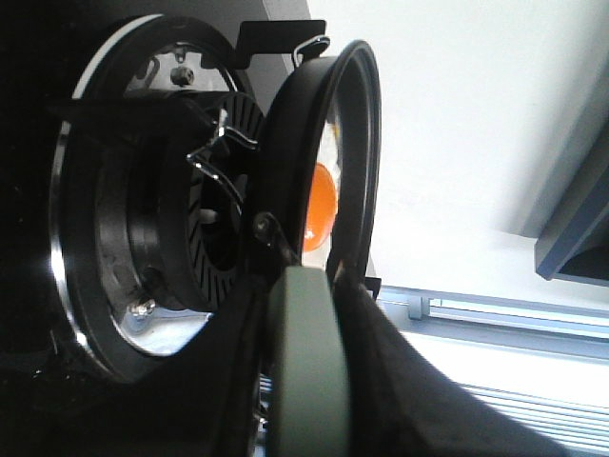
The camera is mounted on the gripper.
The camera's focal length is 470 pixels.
Q: What depth would a depth sensor at the camera report for point (x=139, y=428)?
A: about 5.3 centimeters
Q: How much distance separates the camera from point (x=407, y=371)?
A: about 7.2 centimeters
Q: Where along the depth axis is point (x=343, y=128), counting from the camera?
A: about 27.2 centimeters
Q: Check whether the distance from the camera to point (x=22, y=290) is below 9.4 centimeters. Return a boolean.
A: false
